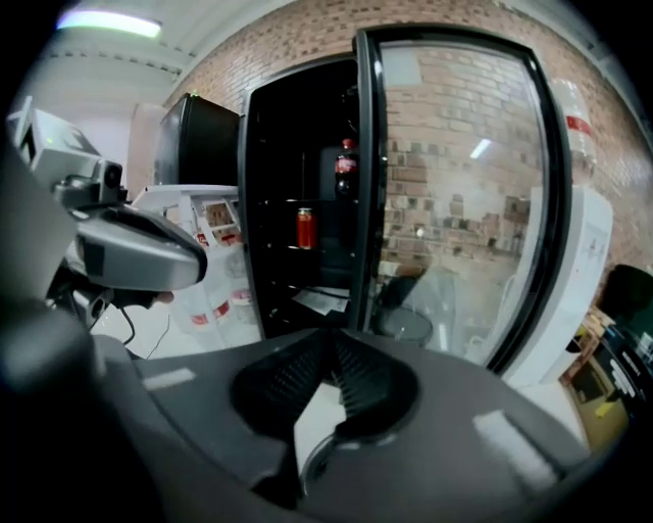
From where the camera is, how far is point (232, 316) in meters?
0.705

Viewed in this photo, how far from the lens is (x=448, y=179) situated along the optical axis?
1.651ft

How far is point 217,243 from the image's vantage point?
52.8 centimetres

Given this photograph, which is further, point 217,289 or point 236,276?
point 236,276

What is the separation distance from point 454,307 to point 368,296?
49.8cm

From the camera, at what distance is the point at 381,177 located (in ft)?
0.731

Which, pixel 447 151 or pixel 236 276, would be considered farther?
pixel 236 276

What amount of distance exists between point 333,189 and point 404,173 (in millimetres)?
310

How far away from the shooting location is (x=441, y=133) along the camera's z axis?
1.476ft

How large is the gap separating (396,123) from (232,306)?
1168 millimetres

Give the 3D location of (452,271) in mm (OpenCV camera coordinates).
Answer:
(565, 63, 591)

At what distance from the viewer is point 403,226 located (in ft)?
2.059

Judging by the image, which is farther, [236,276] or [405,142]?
[236,276]

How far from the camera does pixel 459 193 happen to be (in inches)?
19.74

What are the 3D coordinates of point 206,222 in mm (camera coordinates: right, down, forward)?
(-483, -140, 513)

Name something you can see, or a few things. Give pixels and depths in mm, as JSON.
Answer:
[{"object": "fridge", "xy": [250, 205], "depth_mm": 414}]

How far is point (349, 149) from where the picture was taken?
13.68 inches

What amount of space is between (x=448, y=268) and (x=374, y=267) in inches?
22.30
